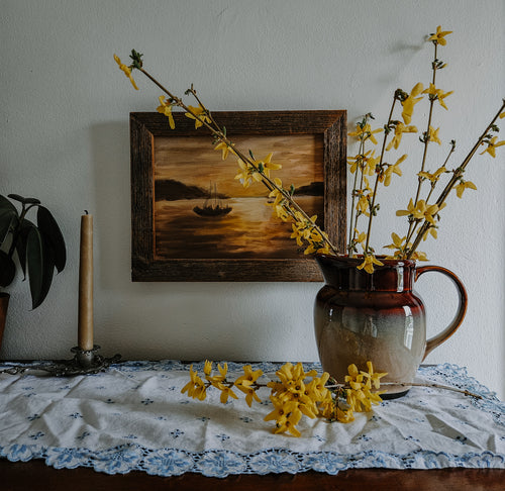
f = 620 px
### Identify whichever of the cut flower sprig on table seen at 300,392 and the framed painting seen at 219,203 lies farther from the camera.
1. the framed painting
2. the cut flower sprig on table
1. the framed painting

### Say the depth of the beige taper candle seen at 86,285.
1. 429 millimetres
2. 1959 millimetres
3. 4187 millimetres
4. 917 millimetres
4. 917 millimetres

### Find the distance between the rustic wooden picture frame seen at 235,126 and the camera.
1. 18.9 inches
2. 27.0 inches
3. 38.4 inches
3. 38.4 inches

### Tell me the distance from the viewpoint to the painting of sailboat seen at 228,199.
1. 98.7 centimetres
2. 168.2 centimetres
1. 98.7 centimetres

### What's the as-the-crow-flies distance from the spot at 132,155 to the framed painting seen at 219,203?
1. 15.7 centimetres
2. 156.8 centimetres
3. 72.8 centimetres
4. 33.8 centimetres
1. 15.7 centimetres

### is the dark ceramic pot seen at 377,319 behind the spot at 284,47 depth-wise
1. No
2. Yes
1. No

